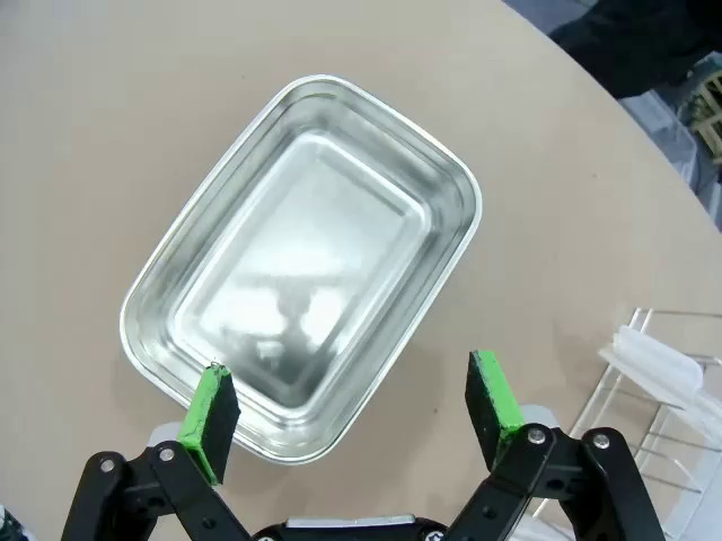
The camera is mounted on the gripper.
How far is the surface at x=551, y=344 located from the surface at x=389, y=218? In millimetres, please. My estimate is 149 millimetres.
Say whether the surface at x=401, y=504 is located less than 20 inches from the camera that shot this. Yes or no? Yes
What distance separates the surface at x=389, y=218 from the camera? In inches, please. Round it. Roughly 10 inches.
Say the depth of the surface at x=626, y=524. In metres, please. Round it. The camera is 0.06 metres from the surface at x=626, y=524.
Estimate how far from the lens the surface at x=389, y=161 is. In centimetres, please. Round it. Around 26 centimetres.
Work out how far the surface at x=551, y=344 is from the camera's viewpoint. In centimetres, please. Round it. The camera is 28 centimetres from the surface at x=551, y=344.
